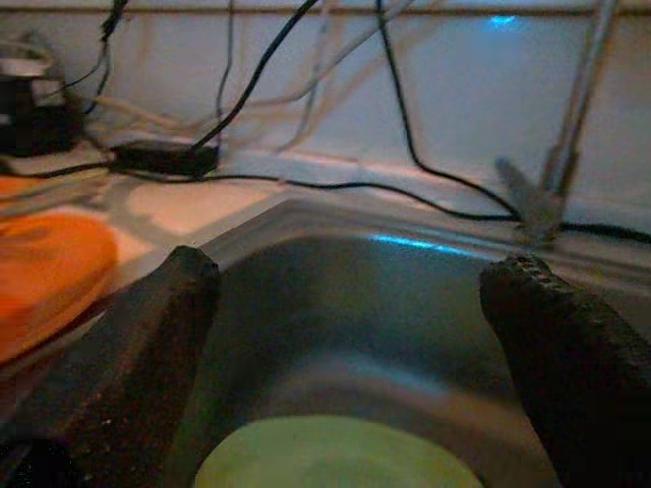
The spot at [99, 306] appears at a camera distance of 261 mm.
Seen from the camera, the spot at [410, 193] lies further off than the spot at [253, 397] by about 82 mm.
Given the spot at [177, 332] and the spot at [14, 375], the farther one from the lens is the spot at [14, 375].
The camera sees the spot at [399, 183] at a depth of 477 mm.
